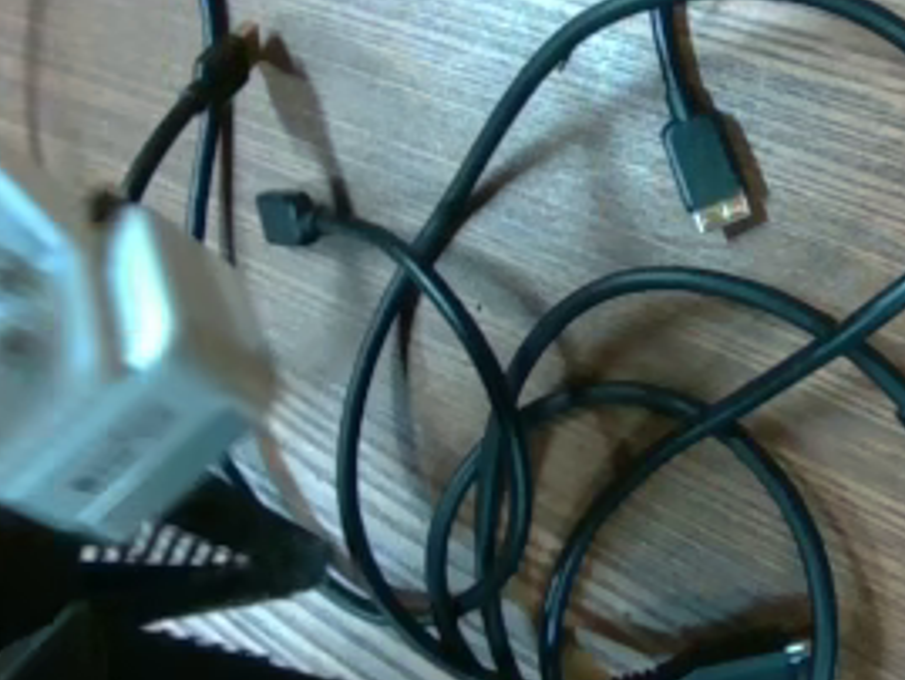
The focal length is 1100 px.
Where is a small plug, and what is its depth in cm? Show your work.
Pixel: (701, 149)
Edges: (691, 115), (722, 225)
Size in pixels = √((722 - 691)² + (225 - 115)²) = 114 px
Actual size ≈ 2.6 cm
Depth = focal length × actual size / size in pixels = 1100 × 2.6 / 114 = 25.1 cm
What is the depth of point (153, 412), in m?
0.162
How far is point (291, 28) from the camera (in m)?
0.315
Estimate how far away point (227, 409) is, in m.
0.167
